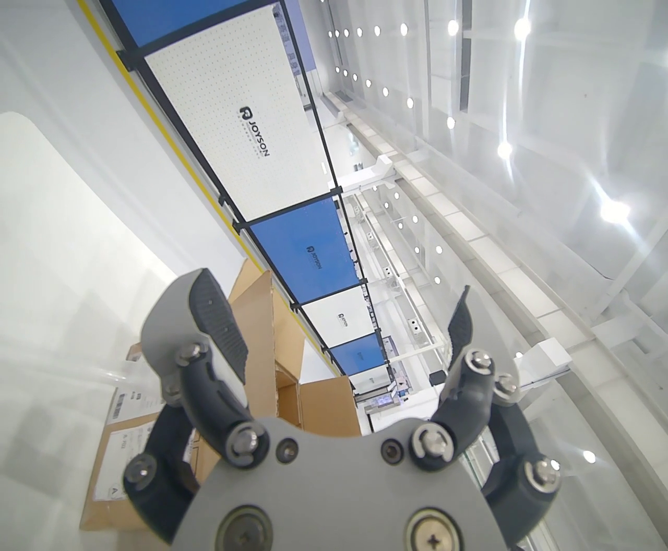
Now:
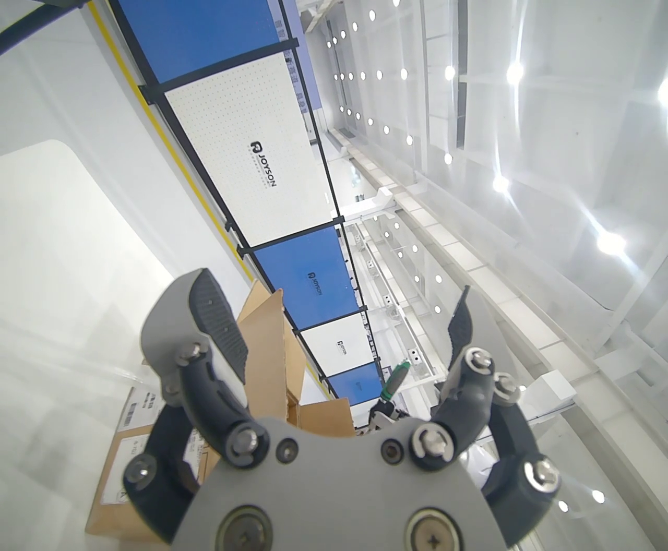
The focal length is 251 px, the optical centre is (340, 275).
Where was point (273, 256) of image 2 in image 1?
[270, 231]
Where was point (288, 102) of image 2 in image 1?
[278, 62]
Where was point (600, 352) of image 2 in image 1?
[598, 320]
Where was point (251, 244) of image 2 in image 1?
[247, 218]
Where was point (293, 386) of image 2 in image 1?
[291, 366]
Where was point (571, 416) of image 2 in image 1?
[566, 381]
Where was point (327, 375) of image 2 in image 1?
[329, 347]
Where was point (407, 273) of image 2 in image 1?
[408, 244]
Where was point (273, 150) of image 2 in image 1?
[264, 115]
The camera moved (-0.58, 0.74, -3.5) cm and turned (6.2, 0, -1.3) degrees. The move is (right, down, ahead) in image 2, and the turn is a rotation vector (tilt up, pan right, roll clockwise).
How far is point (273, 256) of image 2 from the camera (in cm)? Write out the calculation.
In image 1: (270, 231)
Lens distortion: small
With the camera's turn undone = (270, 231) rotated by (-6.2, 0, 1.3) degrees = (272, 257)
Shift in x = 272 − 273 = -1 px, too small to triangulate
Depth by eye ≈ 283.9 cm
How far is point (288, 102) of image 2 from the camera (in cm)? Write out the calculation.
In image 1: (278, 62)
Lens distortion: too large to triangulate
Depth by eye ≈ 197.9 cm
